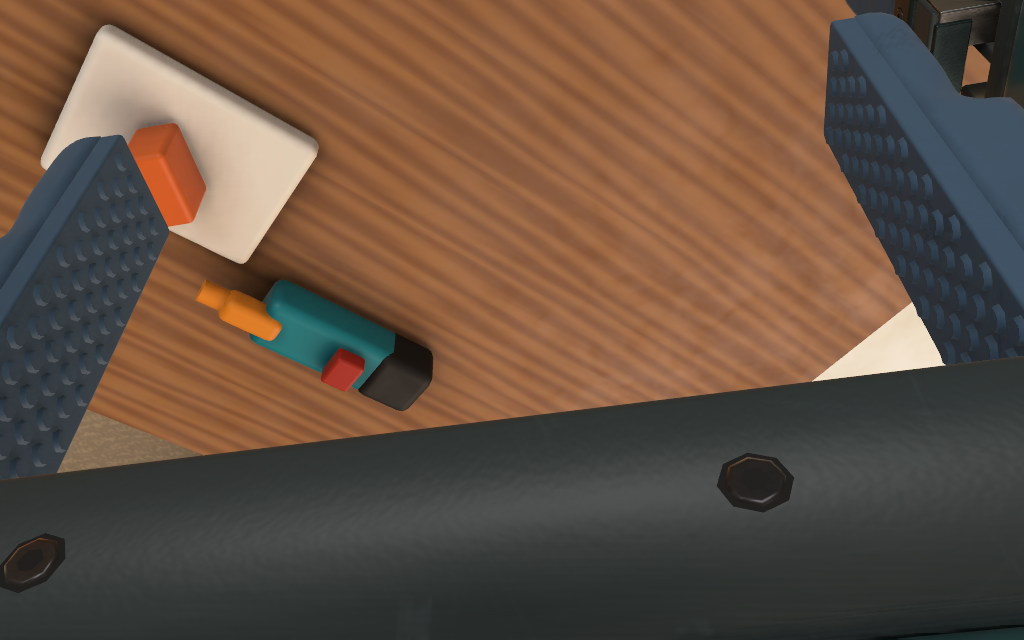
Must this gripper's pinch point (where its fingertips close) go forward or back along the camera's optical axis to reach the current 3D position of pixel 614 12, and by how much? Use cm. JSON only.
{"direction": "forward", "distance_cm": 39.1}

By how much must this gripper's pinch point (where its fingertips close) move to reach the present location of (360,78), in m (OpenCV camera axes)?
(-0.086, -0.117, 0.413)

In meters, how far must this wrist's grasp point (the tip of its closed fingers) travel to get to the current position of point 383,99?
0.44

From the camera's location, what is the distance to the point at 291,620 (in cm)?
5.8

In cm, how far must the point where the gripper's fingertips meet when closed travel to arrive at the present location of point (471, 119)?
44.4

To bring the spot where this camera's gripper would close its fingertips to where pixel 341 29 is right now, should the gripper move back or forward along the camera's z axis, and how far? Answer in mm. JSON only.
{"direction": "forward", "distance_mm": 393}

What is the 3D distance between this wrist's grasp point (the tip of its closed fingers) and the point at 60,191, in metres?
0.06

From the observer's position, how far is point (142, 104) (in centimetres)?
55.0

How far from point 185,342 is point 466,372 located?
0.701ft

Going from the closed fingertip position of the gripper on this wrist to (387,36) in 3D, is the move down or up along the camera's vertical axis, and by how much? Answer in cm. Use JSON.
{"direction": "up", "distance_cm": 13.7}

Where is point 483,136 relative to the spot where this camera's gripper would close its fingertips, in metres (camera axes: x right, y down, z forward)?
(-0.012, -0.087, 0.441)

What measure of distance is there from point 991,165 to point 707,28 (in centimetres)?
47.6

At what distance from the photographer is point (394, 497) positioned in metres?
0.06

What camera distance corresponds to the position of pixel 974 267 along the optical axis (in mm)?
97

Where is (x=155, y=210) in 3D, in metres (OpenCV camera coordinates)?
(-0.060, -0.019, 0.157)

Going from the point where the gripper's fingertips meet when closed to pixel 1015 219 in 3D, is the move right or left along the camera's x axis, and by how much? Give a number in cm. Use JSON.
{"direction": "right", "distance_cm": 5.8}

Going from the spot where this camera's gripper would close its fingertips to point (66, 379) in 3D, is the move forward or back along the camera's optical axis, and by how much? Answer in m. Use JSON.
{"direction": "back", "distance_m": 0.026}

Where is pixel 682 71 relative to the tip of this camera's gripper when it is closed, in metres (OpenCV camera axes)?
(0.110, -0.122, 0.416)

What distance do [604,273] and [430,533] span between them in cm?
61.1

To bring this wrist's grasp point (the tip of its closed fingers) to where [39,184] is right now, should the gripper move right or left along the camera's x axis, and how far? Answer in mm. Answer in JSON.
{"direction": "left", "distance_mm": 65}
